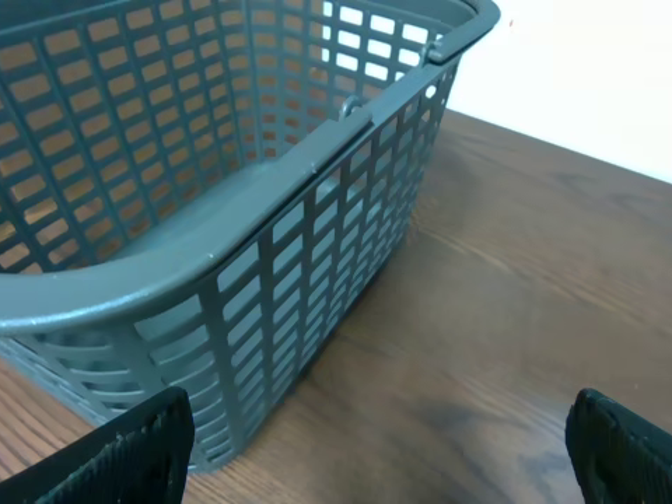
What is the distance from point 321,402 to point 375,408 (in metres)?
0.05

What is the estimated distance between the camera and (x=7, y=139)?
1.173ft

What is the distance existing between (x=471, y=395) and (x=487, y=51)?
582 mm

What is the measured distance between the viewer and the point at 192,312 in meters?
0.21

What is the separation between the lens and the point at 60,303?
0.443 ft

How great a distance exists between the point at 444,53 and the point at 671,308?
0.43 meters

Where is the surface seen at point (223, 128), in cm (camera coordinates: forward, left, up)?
(54.4, 13.0, 14.4)

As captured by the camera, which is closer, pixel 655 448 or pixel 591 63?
pixel 655 448

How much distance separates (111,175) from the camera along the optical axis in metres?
0.44

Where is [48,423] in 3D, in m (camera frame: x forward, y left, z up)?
(0.394, 0.236, -0.142)

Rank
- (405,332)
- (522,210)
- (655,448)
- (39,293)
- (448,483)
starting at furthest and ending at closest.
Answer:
1. (522,210)
2. (405,332)
3. (448,483)
4. (39,293)
5. (655,448)

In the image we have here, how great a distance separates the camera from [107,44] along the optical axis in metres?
0.39

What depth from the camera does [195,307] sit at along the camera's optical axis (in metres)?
0.21

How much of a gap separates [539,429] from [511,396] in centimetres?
3.6

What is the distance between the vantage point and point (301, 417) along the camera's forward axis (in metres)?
0.40

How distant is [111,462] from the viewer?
0.07 metres

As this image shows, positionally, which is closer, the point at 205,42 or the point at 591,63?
the point at 205,42

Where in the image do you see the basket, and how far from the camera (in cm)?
(178,196), 52.3 cm
